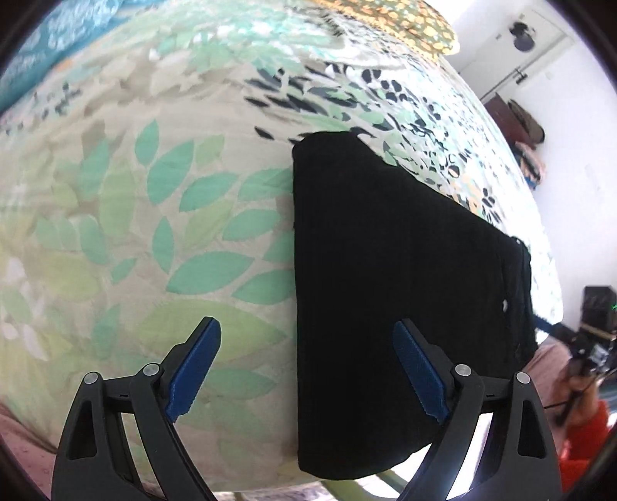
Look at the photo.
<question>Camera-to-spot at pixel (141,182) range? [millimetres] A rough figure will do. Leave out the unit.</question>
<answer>149</answer>
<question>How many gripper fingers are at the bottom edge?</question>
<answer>Two fingers</answer>
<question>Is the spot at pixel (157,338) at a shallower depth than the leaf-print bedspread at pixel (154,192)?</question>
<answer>yes</answer>
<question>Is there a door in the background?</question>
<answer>Yes, there is a white door at the top right.</answer>
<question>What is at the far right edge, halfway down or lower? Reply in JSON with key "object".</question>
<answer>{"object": "a hand holding a black device"}</answer>
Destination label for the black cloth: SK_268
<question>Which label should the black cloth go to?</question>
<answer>The black cloth should go to SK_268.</answer>
